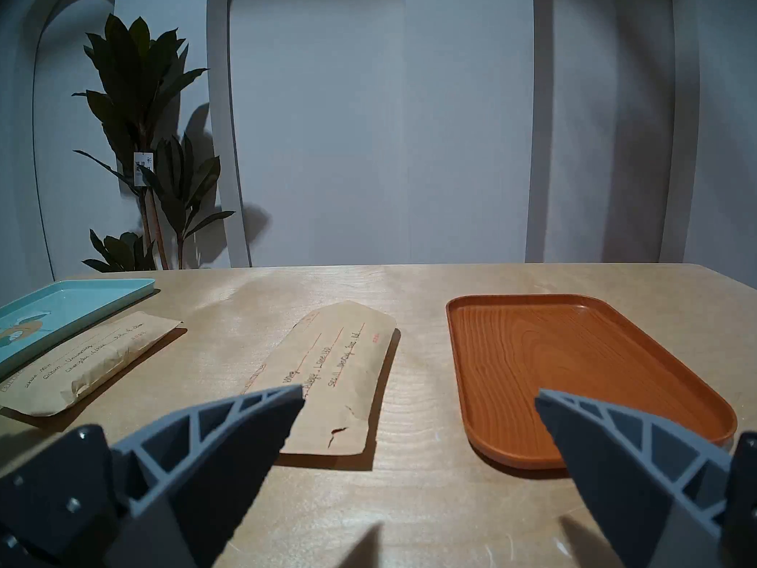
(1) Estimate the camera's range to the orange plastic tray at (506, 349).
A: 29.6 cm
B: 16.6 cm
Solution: A
